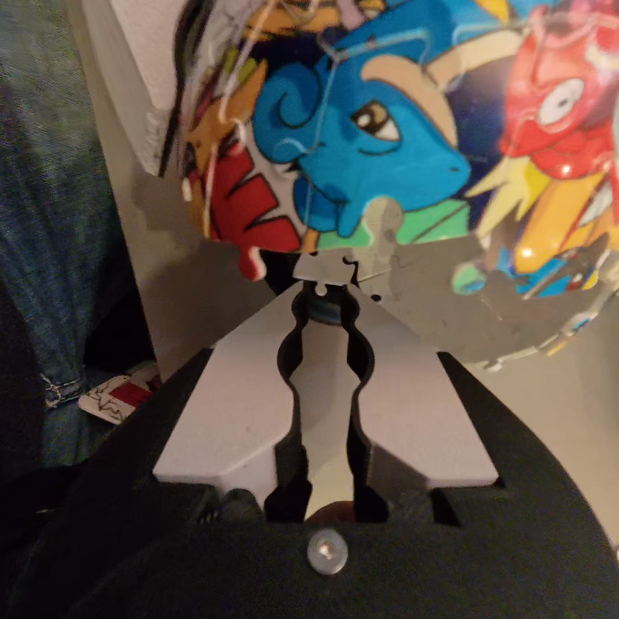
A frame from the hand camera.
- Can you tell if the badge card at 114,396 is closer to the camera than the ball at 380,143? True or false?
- false
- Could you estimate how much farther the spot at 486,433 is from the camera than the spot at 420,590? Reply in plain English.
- The front-to-back separation from the spot at 420,590 back to the spot at 486,433 is 2.5 centimetres.
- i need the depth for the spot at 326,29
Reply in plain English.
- The camera's distance to the spot at 326,29 comes out to 4.9 centimetres.
